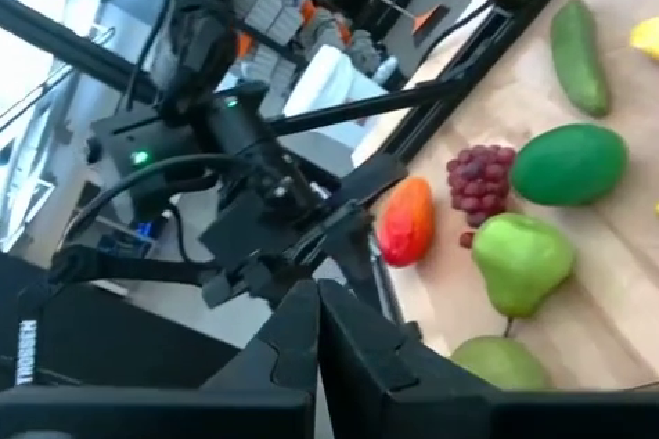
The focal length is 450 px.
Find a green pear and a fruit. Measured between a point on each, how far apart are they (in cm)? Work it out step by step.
Green pear: at (522, 251), depth ≈ 36.0 cm
Fruit: at (568, 168), depth ≈ 36.1 cm
Gap across the image ≈ 7.8 cm
Depth gap = 36.1 - 36.0 = 0.1 cm
Distance = √(gap across the image² + depth gap²) = √(7.8² + 0.1²) = 7.8 cm
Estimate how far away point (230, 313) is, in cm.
351.3
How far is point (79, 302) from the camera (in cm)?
217.7
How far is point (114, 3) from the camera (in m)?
4.705
